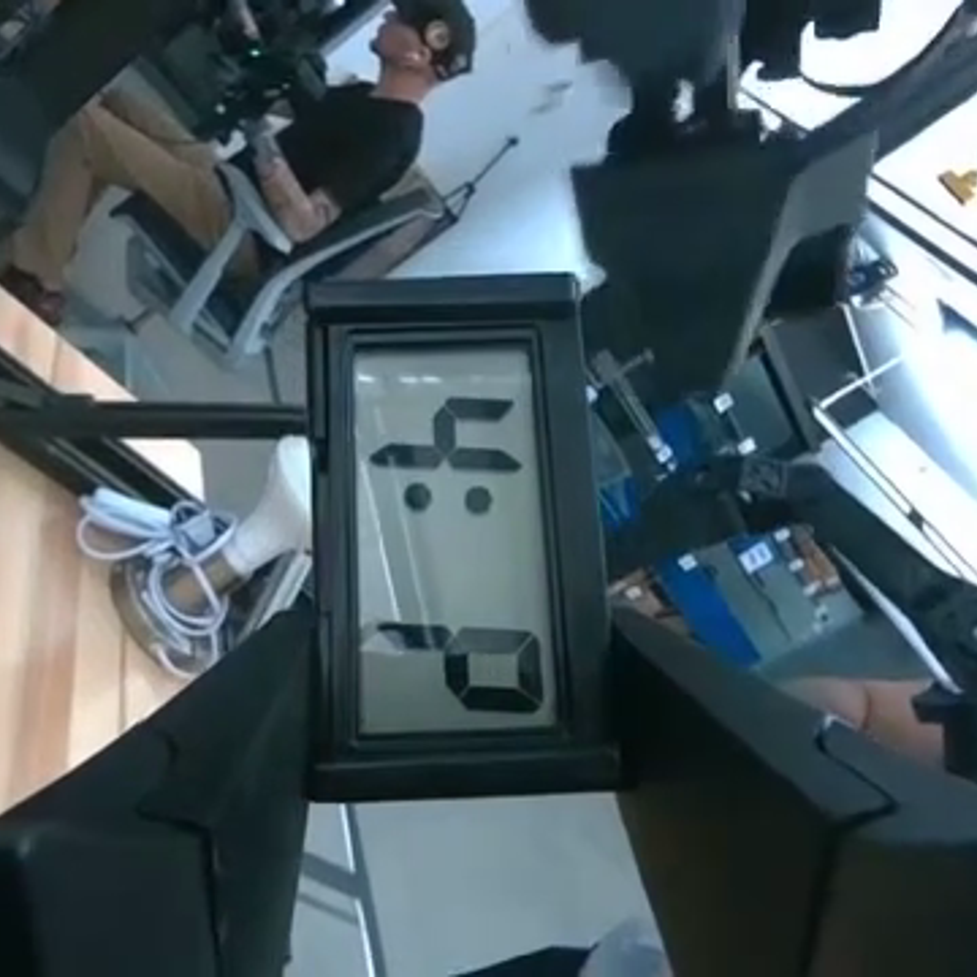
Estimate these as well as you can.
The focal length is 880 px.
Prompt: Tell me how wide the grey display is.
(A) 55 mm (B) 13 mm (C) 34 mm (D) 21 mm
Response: C

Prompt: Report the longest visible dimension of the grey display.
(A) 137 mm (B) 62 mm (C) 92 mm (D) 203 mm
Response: B

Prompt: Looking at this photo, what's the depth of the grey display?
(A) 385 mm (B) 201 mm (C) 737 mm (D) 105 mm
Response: D

